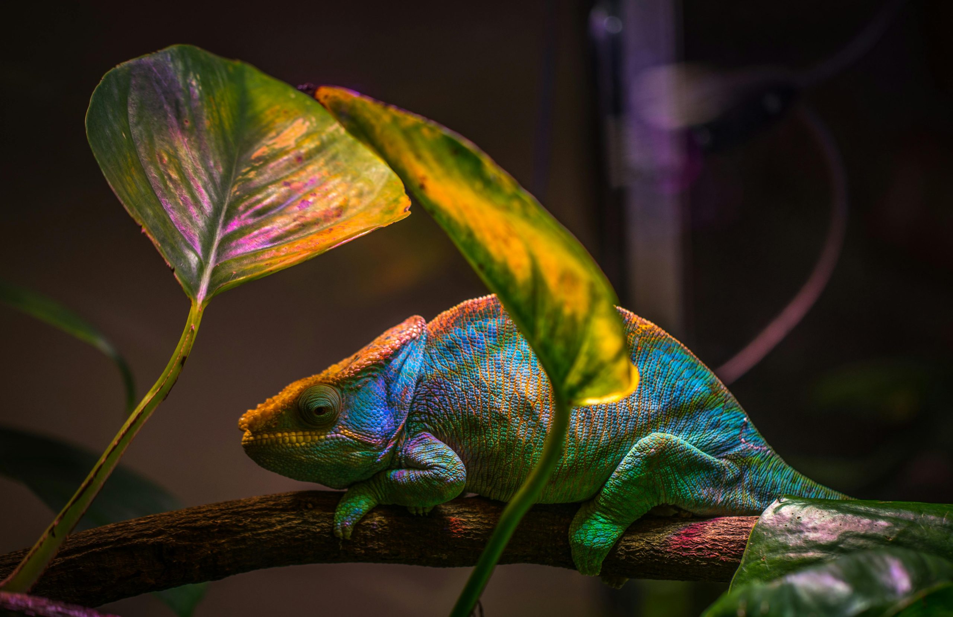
the green leaf at (232,168) real-world length ... 0.105 meters
depth at the green leaf at (232,168) ... 0.219 meters
